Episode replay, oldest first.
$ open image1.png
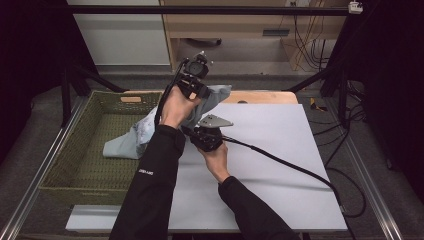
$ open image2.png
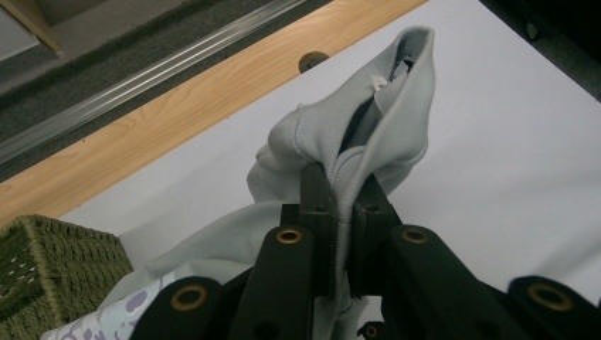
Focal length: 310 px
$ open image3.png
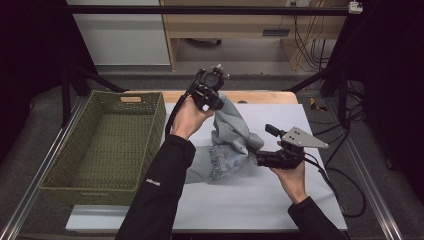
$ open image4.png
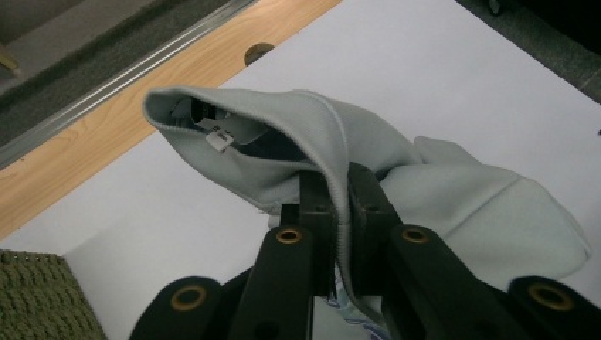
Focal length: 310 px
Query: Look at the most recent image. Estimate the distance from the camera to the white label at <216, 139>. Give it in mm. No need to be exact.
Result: about 109 millimetres
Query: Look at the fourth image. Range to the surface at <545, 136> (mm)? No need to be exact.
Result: about 347 millimetres
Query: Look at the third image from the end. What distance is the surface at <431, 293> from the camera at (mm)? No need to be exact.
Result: about 54 millimetres
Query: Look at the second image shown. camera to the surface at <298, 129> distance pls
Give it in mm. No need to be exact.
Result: about 115 millimetres
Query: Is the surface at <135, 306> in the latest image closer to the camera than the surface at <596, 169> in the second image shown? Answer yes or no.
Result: yes
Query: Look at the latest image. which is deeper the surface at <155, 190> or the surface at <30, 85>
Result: the surface at <30, 85>
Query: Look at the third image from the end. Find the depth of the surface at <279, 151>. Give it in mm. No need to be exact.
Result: about 134 millimetres
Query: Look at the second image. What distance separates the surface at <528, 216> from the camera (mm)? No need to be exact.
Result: about 335 millimetres
